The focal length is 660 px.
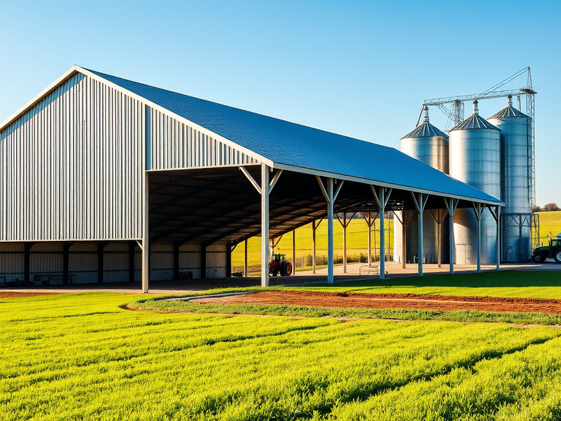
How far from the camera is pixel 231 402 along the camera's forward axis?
8.69 meters

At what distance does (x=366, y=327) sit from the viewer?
53.3ft

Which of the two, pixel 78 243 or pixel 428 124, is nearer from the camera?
pixel 78 243

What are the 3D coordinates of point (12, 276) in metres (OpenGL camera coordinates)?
(-17.78, -4.39, -43.06)

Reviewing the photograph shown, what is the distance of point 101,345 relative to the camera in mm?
13386

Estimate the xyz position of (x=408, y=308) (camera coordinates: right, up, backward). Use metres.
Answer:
(4.17, -3.20, -21.54)

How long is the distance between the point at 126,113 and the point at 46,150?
626cm

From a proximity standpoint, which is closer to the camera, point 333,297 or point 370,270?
point 333,297

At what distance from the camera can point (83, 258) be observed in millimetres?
45939

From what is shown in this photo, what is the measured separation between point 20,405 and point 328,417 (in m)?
4.06

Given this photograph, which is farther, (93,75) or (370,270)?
(370,270)

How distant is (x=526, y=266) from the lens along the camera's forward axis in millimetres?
60081

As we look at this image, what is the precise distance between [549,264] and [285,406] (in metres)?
61.6

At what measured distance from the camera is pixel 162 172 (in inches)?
1336

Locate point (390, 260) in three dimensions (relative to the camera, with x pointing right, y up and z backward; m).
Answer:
(12.78, -5.74, -76.78)

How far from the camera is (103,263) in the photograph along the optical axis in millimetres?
47040

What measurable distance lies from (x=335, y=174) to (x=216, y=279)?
68.5ft

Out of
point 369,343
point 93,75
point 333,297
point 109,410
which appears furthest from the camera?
point 93,75

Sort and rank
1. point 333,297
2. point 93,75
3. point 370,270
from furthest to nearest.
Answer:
point 370,270
point 93,75
point 333,297

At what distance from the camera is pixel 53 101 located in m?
36.2

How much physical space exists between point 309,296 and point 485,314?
964 cm

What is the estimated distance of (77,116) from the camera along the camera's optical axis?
1388 inches

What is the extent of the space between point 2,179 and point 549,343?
33.2 metres
